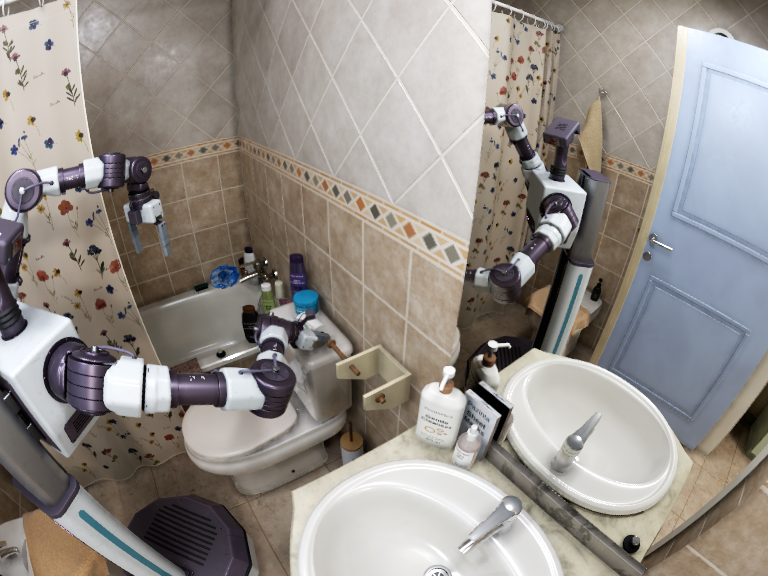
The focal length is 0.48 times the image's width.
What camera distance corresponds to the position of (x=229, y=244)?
201.9 centimetres

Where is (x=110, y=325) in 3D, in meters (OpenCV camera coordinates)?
(-0.987, 0.135, 1.086)

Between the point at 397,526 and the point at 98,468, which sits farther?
the point at 98,468

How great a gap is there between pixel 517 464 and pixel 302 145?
1094 mm

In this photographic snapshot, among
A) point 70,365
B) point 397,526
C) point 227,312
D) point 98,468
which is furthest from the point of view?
point 227,312

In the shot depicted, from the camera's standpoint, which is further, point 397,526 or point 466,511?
point 397,526

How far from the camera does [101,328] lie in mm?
1066

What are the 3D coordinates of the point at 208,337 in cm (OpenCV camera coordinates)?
(-106.2, 30.0, 206.8)

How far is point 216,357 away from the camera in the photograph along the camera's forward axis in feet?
5.026

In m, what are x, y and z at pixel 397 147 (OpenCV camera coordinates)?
(0.028, -0.296, 0.746)

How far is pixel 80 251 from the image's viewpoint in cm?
92.2

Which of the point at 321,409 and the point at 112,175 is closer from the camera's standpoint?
the point at 112,175

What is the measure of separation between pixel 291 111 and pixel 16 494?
6.862ft

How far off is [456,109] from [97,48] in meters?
1.727

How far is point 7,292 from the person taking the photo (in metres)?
0.428

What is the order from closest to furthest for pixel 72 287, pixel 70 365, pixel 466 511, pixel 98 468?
pixel 70 365 < pixel 466 511 < pixel 72 287 < pixel 98 468

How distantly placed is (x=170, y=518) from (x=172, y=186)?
155.0 cm

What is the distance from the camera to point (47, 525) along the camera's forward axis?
0.739 metres

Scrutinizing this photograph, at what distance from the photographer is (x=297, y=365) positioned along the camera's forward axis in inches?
47.63

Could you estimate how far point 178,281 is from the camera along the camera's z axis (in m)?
1.917

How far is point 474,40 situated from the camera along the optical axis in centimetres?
49.3

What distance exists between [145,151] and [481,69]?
1.694m

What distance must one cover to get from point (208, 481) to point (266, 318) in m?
1.118
